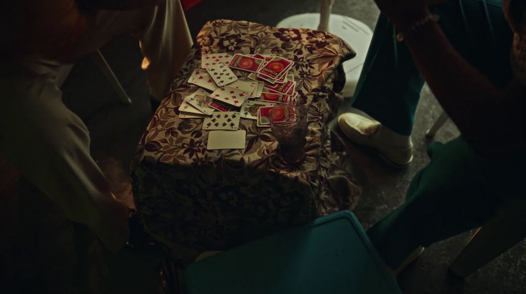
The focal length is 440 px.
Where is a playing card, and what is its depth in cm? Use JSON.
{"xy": [227, 139], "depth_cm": 94.6}
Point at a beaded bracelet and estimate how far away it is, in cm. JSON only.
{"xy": [417, 26], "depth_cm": 82.6}
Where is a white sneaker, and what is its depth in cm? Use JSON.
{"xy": [377, 138], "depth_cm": 140.4}
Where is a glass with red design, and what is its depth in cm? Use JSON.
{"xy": [290, 130], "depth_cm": 89.1}
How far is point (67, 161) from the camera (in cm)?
100.3
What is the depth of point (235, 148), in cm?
93.1
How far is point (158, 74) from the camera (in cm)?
137.7
